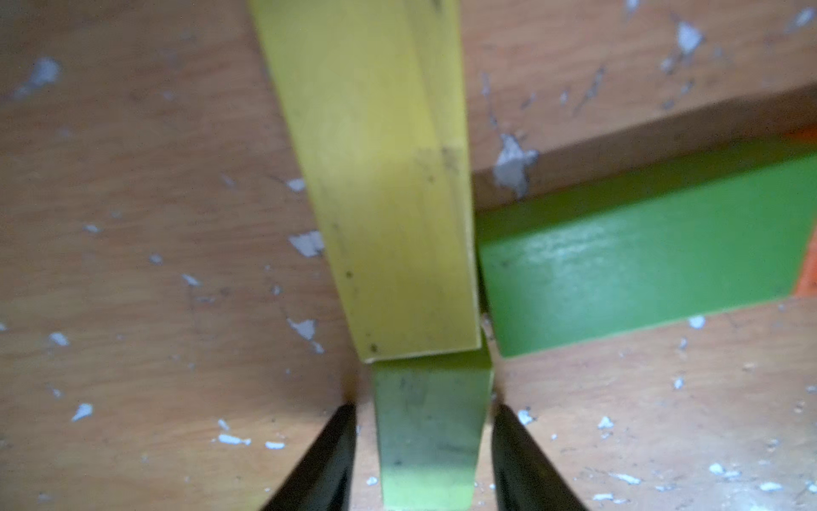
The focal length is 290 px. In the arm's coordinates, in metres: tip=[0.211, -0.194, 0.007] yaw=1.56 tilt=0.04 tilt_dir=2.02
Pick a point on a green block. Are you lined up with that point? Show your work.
Green block: pixel (427, 423)
Going straight down, the gripper lands at: (418, 420)
Error right in the picture ≈ 0.002 m
Error up in the picture ≈ 0.021 m
Picture right, in the arm's axes = (cos(yaw), sin(yaw)) = (cos(1.56), sin(1.56)) = (0.011, 1.000)
Picture up, in the arm's axes = (-sin(yaw), cos(yaw)) = (-1.000, 0.011)
Move = error right × picture right + error up × picture up = 0.002 × (0.011, 1.000) + 0.021 × (-1.000, 0.011) = (-0.021, 0.002) m
New position = tip + move = (0.211, -0.194) + (-0.021, 0.002) = (0.190, -0.192) m
Distance to move = √((-0.021)² + 0.002²) = 0.021 m
Lined up (within 0.02 m)? 0.021 ≥ 0.02, so no
